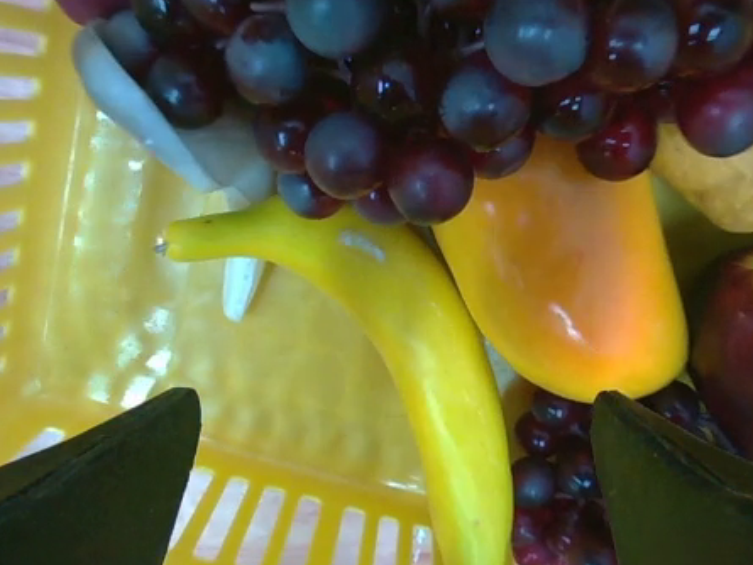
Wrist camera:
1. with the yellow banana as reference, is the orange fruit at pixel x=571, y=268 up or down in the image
up
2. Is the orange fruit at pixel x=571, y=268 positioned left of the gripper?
no
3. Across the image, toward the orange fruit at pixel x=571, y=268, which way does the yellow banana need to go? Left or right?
right
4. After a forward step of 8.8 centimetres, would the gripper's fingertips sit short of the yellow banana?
no
